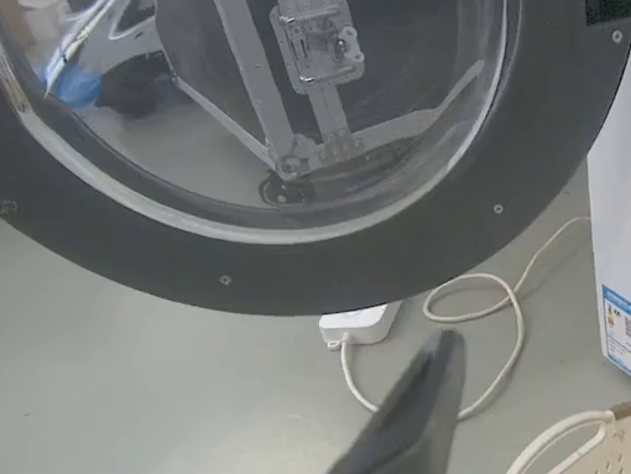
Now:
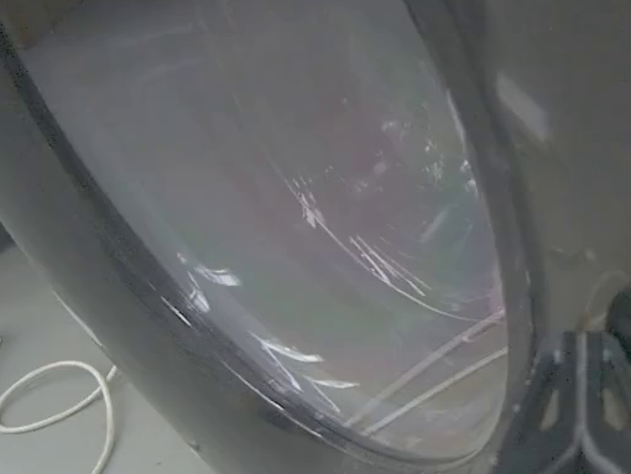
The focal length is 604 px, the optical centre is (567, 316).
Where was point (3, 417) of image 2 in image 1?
[432, 309]
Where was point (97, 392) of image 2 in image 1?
[507, 300]
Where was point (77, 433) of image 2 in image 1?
[492, 329]
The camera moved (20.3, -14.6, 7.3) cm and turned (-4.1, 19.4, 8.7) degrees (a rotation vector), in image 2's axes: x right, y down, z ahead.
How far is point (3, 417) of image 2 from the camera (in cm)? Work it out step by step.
Match in image 1: (432, 309)
Lens distortion: too large to triangulate
Depth ≈ 73.0 cm
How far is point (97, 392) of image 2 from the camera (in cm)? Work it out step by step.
Match in image 1: (507, 300)
Lens distortion: too large to triangulate
Depth ≈ 75.4 cm
